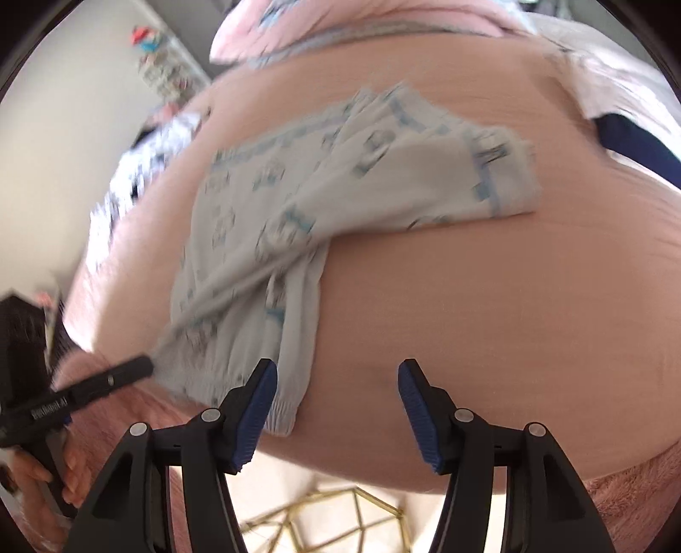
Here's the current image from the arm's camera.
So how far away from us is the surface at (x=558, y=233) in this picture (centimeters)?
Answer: approximately 14.7 cm
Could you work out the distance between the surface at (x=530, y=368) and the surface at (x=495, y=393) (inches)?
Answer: approximately 1.1 in
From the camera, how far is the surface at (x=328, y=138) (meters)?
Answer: approximately 0.274 m
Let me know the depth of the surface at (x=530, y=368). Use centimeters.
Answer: approximately 12.7 cm
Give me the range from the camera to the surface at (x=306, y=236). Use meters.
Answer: approximately 0.197 m
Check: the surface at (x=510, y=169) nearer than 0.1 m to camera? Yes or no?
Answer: no
